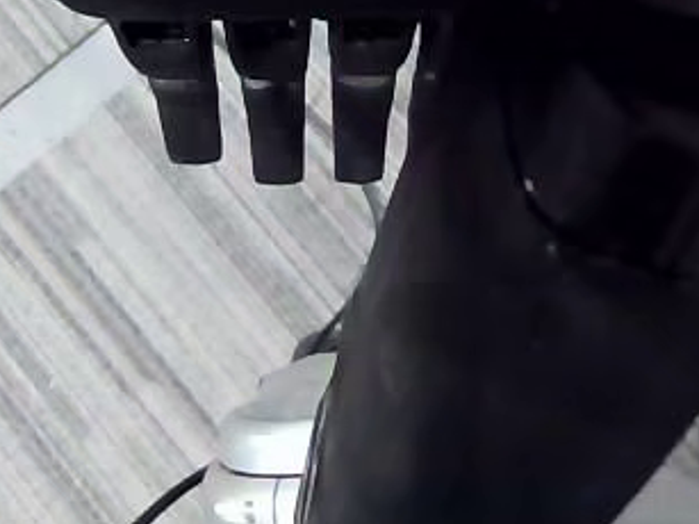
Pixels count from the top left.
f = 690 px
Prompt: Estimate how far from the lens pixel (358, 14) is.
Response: Seen from the camera, pixel (358, 14) lies at a depth of 7.1 cm.

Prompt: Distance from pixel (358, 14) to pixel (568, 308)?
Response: As the crow flies, pixel (568, 308) to pixel (358, 14) is 3.6 cm.

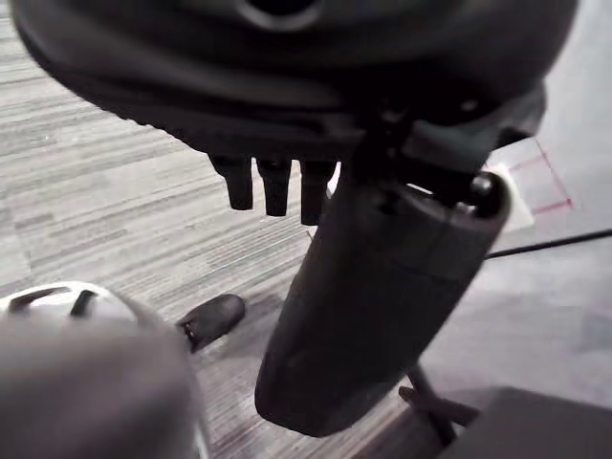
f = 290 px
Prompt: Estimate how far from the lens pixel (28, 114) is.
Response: Seen from the camera, pixel (28, 114) lies at a depth of 55.6 cm.

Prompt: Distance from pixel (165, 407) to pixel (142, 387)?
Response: As the crow flies, pixel (142, 387) to pixel (165, 407) is 1.1 cm.

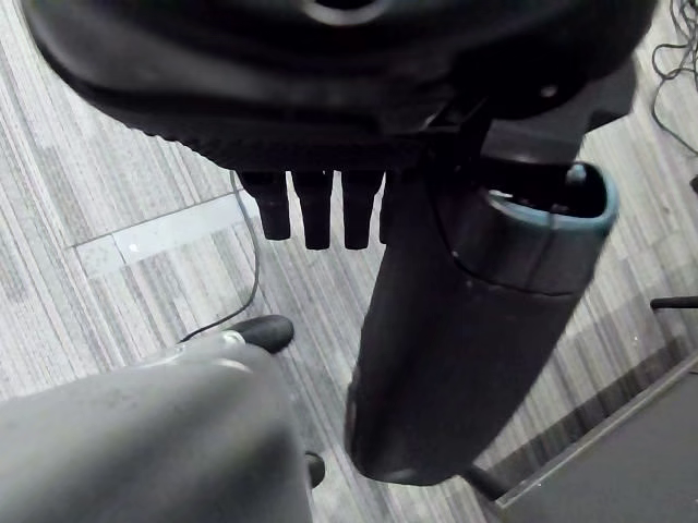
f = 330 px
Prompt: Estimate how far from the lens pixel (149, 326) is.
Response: Seen from the camera, pixel (149, 326) lies at a depth of 60.2 cm.

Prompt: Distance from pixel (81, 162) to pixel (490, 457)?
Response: As the crow flies, pixel (490, 457) to pixel (81, 162) is 96.0 cm.

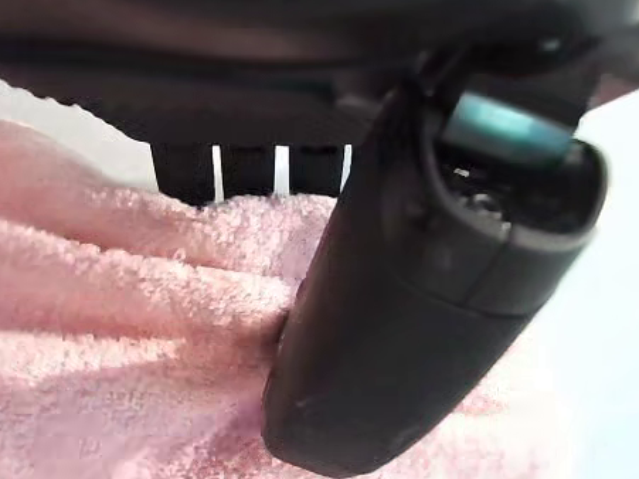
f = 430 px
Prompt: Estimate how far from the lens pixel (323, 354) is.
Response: Seen from the camera, pixel (323, 354) lies at a depth of 6.8 cm.

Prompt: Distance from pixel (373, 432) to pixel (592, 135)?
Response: As the crow flies, pixel (592, 135) to pixel (373, 432) is 33.2 cm.

